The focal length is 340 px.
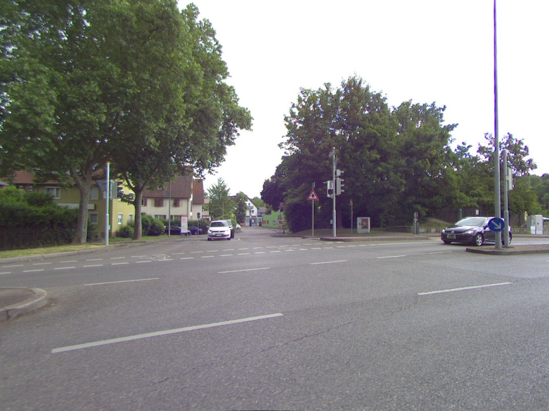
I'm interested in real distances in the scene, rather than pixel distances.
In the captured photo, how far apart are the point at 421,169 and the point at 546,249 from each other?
17.4 m

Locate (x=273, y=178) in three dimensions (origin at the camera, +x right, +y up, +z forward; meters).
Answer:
(-0.10, 4.37, 58.05)

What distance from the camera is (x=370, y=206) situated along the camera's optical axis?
4513 cm

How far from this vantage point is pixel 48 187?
3928 cm

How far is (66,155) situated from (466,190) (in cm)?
3346

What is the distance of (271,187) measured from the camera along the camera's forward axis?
58018 millimetres

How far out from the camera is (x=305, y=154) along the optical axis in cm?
3132

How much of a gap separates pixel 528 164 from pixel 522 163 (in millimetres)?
545

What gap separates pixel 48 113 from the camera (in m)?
15.4

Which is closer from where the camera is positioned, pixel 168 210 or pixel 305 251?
pixel 305 251

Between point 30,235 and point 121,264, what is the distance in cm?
2448

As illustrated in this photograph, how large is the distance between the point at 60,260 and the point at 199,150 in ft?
48.5

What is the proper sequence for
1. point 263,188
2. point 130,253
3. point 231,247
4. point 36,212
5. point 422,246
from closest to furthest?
point 130,253, point 231,247, point 422,246, point 36,212, point 263,188

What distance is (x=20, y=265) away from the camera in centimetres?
915

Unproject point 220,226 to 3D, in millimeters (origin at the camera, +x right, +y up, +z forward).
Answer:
(-3879, -1436, 24272)

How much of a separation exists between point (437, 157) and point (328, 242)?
69.7ft

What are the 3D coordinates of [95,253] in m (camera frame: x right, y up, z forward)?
(-6.48, -1.68, 12.05)

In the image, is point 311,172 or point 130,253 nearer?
point 130,253

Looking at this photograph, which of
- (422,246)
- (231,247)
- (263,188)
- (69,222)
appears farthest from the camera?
(263,188)

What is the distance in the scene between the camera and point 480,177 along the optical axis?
114ft

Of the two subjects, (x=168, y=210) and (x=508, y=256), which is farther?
(x=168, y=210)

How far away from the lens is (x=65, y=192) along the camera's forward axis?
1541 inches

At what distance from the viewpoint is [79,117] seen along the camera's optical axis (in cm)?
1591
